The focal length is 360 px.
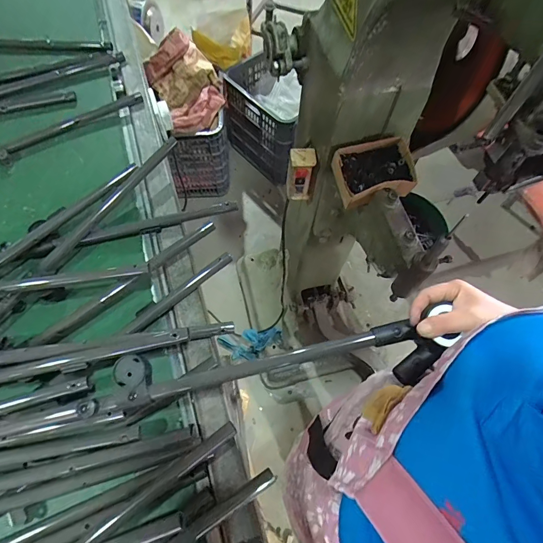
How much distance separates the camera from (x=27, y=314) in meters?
0.580

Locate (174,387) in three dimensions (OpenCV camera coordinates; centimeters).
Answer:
(-11.8, 14.1, 43.0)

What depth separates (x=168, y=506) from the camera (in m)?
0.464

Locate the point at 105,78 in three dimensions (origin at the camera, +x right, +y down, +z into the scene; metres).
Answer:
(-0.386, -0.449, 0.826)

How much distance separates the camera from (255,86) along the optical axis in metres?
1.672

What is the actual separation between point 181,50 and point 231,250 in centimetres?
82.0

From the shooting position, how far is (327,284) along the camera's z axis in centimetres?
129.3

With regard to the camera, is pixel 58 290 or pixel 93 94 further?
pixel 93 94

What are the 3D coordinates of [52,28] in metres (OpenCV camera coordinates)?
(-0.548, -0.609, 0.890)

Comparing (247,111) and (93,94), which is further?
(247,111)

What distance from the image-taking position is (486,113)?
68.0 centimetres

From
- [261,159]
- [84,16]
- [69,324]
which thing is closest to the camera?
[69,324]

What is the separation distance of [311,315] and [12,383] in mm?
967

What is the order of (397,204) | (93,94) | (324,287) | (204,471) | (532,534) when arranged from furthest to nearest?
1. (324,287)
2. (93,94)
3. (397,204)
4. (204,471)
5. (532,534)

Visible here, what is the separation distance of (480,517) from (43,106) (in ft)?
3.244

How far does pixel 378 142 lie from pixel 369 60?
0.153 m

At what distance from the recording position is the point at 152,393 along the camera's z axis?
42.3cm

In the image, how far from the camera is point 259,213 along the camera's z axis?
5.669 feet

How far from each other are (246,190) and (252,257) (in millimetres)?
501

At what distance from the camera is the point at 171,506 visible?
465mm

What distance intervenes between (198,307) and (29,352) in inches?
9.44

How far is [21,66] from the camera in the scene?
85.3 centimetres

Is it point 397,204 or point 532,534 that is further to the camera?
point 397,204
